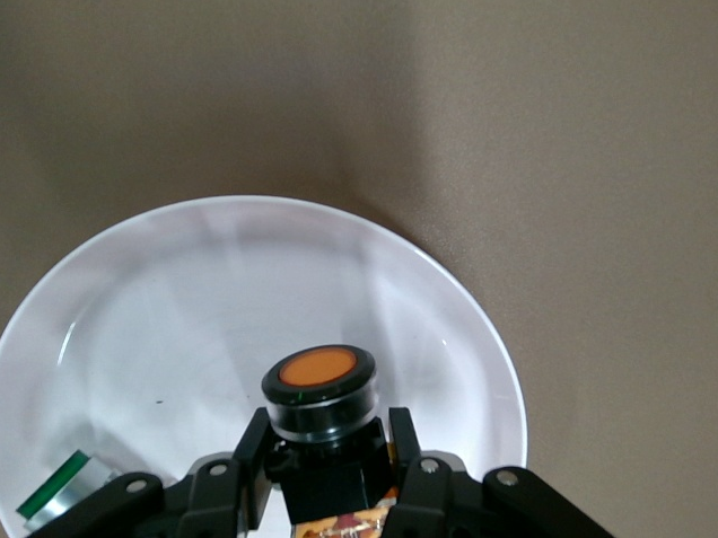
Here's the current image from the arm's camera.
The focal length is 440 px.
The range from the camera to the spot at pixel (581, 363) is 6.5 in.
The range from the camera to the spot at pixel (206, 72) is 5.4 in.
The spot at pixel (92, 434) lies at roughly 6.3 in from the camera.
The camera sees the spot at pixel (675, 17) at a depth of 5.4 in.
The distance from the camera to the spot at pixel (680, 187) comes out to 5.9 in.
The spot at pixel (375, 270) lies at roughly 5.8 in from the camera.
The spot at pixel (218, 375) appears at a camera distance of 6.2 in.
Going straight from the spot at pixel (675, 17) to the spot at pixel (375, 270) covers 4.9 in.
